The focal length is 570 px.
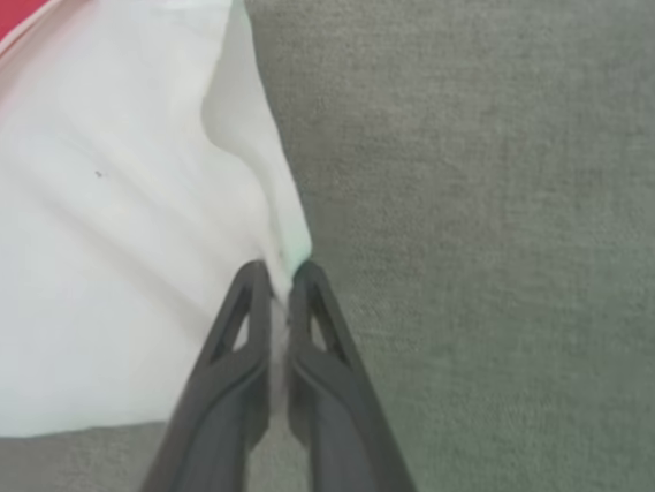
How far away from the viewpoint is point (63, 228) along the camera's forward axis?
0.151m

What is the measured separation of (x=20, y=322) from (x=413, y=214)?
0.115 meters

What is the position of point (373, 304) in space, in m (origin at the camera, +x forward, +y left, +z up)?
(0.175, -0.013, -0.017)

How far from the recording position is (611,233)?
0.168m

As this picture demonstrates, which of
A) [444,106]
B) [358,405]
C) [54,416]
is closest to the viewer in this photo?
[358,405]

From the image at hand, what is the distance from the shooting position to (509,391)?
16.5 centimetres

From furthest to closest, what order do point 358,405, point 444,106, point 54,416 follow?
point 444,106 > point 54,416 > point 358,405

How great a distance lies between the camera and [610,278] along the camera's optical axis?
16.5cm

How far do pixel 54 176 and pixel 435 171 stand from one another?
0.113 metres

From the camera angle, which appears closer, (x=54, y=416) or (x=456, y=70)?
(x=54, y=416)

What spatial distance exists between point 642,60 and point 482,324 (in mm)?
94

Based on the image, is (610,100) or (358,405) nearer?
(358,405)

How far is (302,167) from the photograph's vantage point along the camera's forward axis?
0.185m

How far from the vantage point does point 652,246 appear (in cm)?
16.5

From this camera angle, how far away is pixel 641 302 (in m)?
0.163

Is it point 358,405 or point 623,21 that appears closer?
point 358,405

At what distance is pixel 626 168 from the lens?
170 mm

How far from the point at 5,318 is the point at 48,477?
0.068 meters

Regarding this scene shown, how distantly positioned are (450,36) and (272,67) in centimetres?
6.1

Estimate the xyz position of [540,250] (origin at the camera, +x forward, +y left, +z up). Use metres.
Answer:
(0.169, -0.060, -0.001)

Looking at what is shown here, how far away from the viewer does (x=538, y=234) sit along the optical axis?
17.0 cm

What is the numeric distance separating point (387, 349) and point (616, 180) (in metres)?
0.081

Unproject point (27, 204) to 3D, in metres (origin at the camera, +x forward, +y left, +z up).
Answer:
(0.156, 0.085, 0.011)
